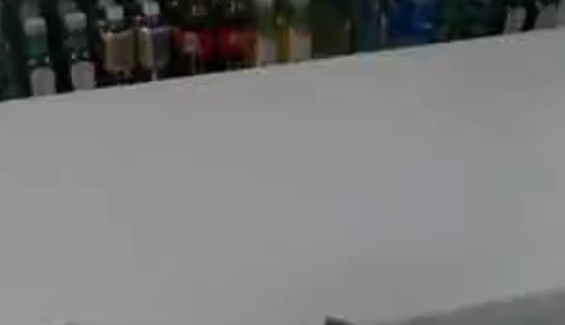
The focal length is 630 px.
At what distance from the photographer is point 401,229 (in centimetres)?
28.3

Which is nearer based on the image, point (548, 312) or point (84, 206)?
point (548, 312)

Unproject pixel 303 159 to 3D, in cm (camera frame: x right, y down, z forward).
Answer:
(0.9, -0.1, 32.5)

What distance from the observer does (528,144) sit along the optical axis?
0.35 meters

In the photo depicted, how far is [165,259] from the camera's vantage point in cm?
25.3

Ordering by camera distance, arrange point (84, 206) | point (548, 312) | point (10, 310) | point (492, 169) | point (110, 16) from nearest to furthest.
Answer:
point (10, 310), point (548, 312), point (84, 206), point (492, 169), point (110, 16)

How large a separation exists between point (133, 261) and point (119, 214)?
3.3 cm

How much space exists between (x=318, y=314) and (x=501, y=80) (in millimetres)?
241

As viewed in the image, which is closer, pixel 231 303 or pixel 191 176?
pixel 231 303

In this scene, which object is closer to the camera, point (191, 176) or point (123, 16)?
point (191, 176)

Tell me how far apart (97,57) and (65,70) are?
0.07m

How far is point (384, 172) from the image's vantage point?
0.32 m

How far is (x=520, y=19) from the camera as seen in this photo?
1427 millimetres

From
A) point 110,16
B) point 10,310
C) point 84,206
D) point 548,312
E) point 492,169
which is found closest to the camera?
point 10,310

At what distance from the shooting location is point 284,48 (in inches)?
49.64

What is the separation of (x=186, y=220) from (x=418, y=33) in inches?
45.08

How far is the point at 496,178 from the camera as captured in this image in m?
0.32

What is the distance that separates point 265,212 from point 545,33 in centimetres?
29.9

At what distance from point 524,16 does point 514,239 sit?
1255 mm

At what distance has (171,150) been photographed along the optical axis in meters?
0.33

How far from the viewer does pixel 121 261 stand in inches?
9.85

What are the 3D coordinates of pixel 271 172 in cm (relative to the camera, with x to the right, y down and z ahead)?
(-0.7, 0.5, 31.3)

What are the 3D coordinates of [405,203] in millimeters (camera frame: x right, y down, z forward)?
(54, 19, 300)
